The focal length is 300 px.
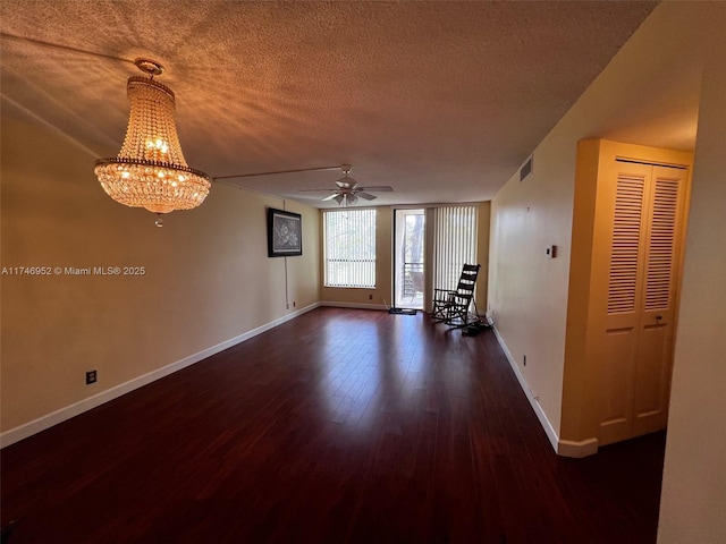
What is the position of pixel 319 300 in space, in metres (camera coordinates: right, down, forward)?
(-1.03, 0.68, 7.04)

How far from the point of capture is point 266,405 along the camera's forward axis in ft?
8.80

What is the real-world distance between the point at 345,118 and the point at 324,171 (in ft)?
4.93

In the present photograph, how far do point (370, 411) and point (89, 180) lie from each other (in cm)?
308

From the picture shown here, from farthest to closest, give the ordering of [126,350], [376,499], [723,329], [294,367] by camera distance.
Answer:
[294,367] > [126,350] > [376,499] > [723,329]

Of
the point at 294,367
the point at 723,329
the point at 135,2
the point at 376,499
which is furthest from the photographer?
the point at 294,367

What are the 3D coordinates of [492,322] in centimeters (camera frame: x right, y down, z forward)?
(223, 87, 512)

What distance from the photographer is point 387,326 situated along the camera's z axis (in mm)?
5262

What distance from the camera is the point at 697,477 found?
0.89m

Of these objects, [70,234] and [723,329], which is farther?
[70,234]

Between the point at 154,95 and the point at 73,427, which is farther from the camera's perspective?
the point at 73,427

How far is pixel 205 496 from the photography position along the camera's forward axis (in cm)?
171

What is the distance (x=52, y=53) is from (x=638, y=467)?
394cm

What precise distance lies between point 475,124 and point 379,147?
83 cm

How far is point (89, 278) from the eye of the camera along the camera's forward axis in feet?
8.29

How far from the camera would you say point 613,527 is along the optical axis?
150cm

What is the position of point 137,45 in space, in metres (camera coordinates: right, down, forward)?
(-0.99, -0.99, 1.31)

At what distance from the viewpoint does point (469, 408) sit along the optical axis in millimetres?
2605

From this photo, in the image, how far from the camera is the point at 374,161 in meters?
3.04

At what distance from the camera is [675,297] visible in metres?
2.08

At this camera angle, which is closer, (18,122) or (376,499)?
(376,499)

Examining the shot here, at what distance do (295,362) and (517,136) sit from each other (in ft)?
10.7

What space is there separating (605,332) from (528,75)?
1.65 metres
